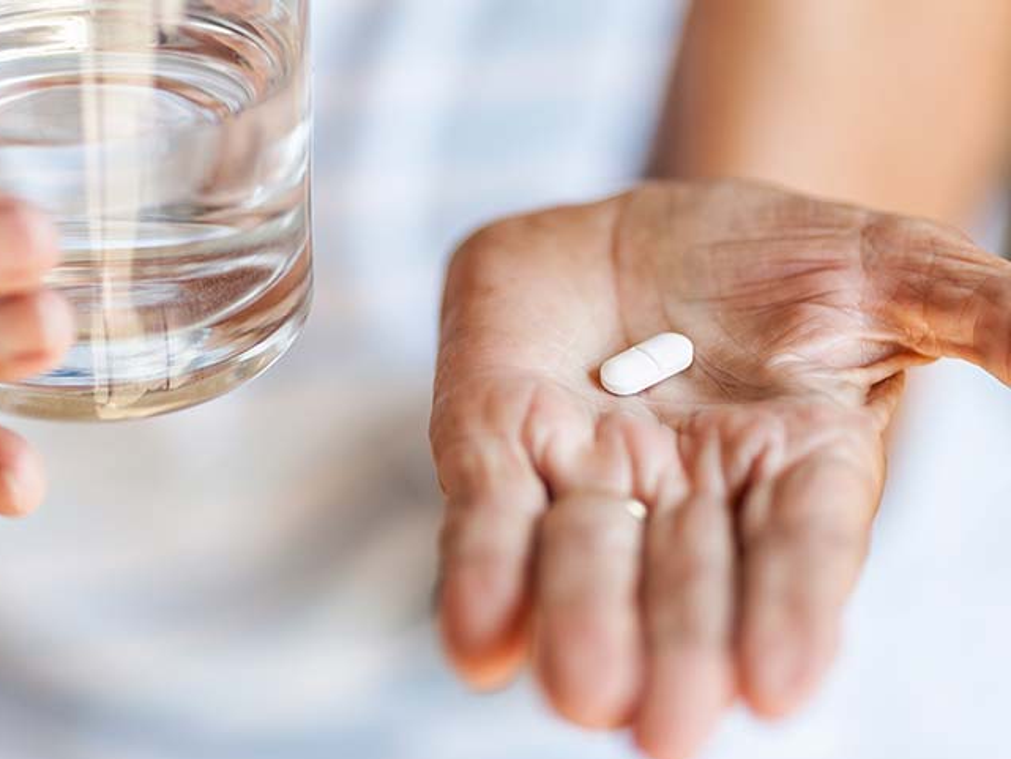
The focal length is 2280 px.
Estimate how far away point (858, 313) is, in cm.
38.5
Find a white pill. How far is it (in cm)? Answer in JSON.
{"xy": [647, 363], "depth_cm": 38.2}
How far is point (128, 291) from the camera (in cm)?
35.4
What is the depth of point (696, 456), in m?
0.356
